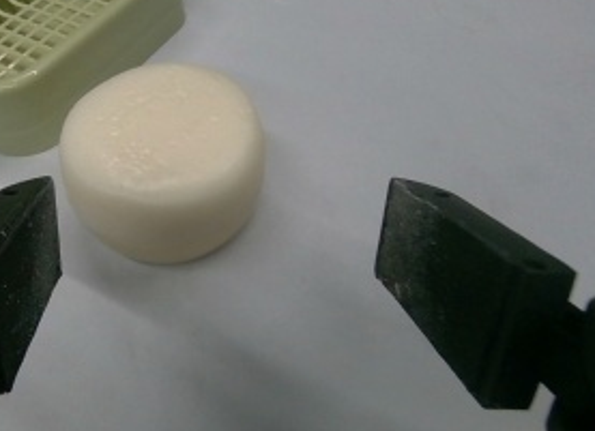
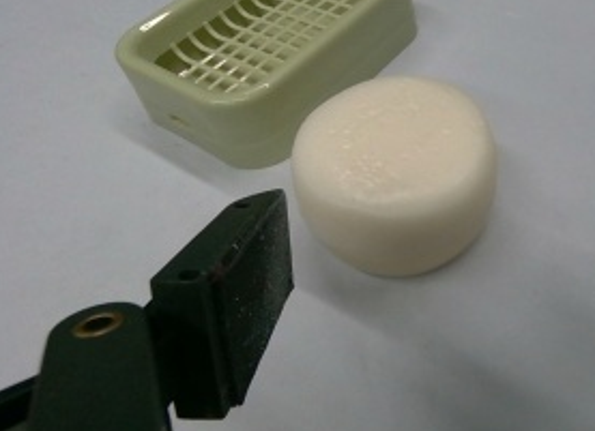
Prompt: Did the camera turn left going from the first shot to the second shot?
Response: yes

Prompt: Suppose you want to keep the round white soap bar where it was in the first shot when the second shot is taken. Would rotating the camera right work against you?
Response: no

